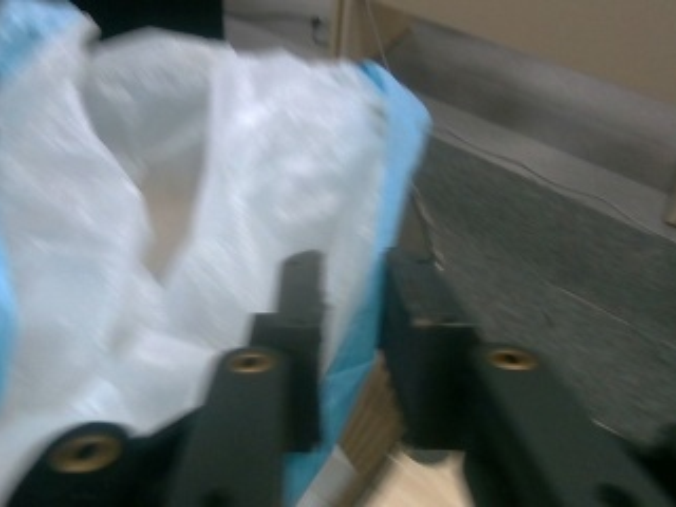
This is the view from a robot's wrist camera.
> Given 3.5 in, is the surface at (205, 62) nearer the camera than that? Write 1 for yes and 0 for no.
0
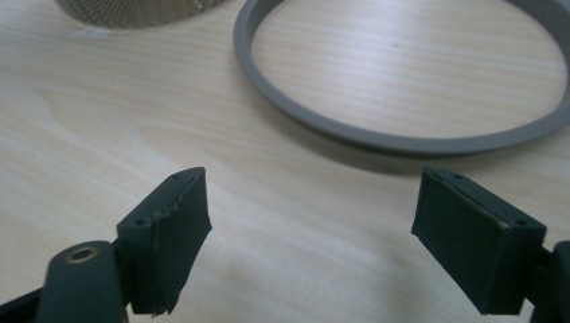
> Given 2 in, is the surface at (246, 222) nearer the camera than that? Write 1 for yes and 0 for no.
0
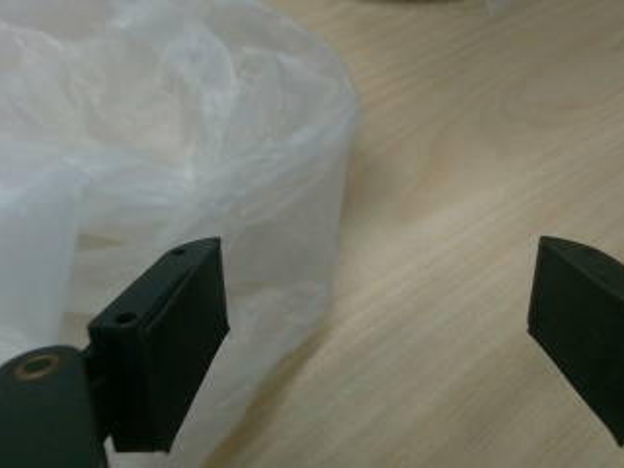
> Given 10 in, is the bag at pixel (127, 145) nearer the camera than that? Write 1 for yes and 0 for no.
1
